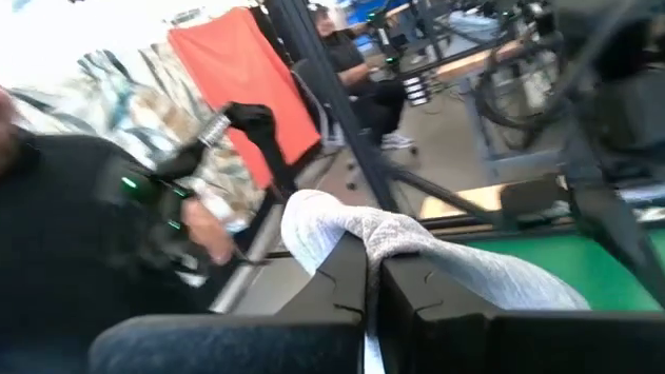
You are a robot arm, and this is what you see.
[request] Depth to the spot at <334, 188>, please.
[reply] approximately 3.23 metres
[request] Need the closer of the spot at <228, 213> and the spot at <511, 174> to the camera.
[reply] the spot at <511, 174>
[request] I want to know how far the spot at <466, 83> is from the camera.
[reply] approximately 1.86 metres
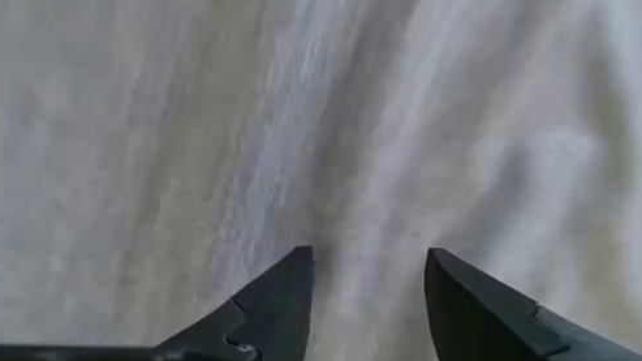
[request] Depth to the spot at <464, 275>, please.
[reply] approximately 0.09 metres
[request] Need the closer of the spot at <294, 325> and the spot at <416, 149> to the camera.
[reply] the spot at <294, 325>
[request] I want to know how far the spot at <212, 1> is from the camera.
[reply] approximately 0.10 metres
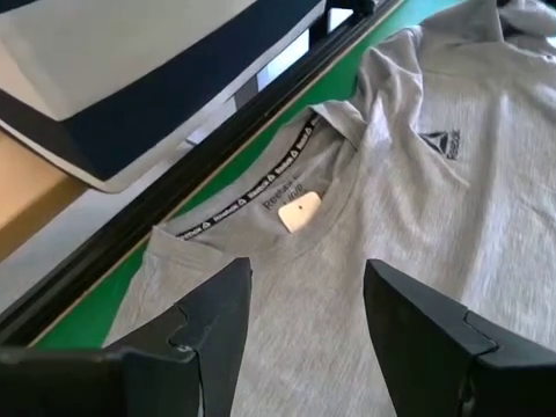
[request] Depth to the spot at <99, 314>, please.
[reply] approximately 0.26 metres
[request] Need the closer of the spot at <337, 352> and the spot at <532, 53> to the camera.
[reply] the spot at <337, 352>
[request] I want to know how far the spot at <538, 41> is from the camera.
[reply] approximately 0.40 metres
